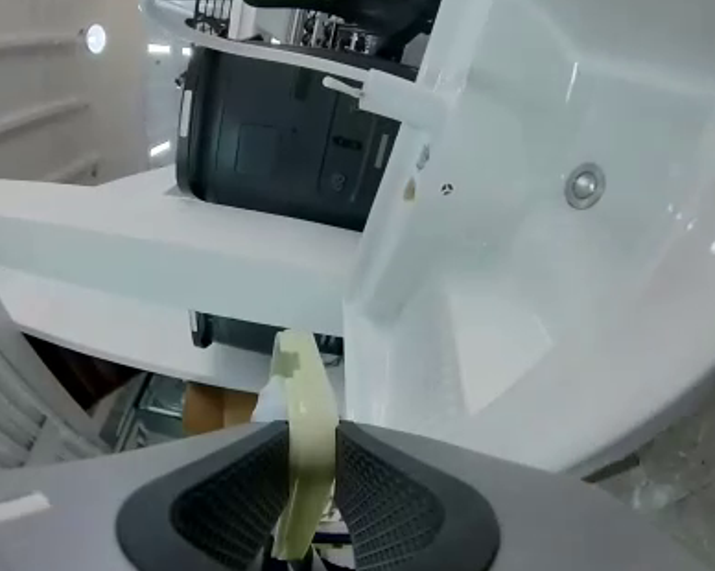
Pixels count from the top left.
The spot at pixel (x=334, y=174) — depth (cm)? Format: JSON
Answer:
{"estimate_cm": 77.5}
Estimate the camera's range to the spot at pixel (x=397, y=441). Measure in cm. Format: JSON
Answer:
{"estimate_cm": 9.1}
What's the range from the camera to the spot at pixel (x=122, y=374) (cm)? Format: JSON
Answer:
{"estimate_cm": 214.6}
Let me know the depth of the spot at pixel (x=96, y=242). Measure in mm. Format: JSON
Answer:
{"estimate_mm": 500}
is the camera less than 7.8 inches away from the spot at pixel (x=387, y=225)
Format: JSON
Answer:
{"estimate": false}
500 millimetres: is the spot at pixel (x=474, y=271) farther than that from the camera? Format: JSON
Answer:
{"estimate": false}
